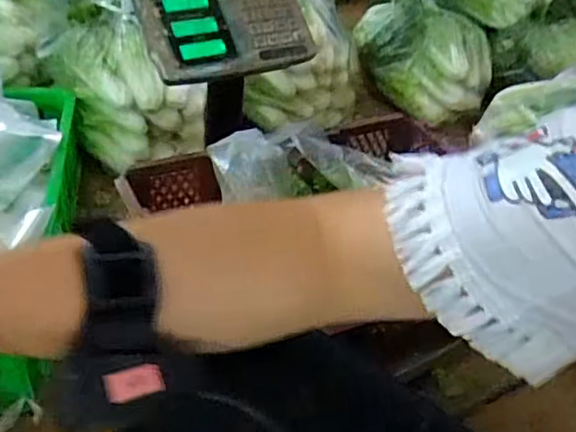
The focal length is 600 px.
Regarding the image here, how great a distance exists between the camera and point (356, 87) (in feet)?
4.460

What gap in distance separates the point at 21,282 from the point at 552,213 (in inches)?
8.71

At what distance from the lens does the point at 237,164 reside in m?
0.515

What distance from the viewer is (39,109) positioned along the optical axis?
102.4cm

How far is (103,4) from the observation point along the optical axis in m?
1.065

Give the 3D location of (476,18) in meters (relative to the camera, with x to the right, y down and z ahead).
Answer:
(0.423, -0.446, 1.409)

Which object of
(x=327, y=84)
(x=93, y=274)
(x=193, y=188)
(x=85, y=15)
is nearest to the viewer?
(x=93, y=274)

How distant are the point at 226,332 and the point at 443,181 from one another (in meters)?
0.135

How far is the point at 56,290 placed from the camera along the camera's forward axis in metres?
0.258

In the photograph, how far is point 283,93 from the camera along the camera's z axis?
1213 mm

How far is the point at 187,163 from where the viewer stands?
78.3 centimetres

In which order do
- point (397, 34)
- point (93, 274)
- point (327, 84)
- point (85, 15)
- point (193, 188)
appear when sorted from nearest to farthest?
1. point (93, 274)
2. point (193, 188)
3. point (85, 15)
4. point (327, 84)
5. point (397, 34)

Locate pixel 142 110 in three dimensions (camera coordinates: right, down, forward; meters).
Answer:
(-0.258, -0.188, 1.050)

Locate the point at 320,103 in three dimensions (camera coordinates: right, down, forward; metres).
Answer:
(0.067, -0.241, 1.302)

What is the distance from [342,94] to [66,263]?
112.9 centimetres

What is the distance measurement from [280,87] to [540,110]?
18.82 inches

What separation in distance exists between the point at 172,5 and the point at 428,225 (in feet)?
1.984

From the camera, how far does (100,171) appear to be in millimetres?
1085

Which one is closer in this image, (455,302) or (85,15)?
(455,302)

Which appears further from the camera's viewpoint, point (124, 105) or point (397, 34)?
point (397, 34)

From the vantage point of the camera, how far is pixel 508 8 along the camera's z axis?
1.420 metres

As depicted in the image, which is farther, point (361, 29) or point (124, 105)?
point (361, 29)

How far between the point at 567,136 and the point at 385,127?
674 mm
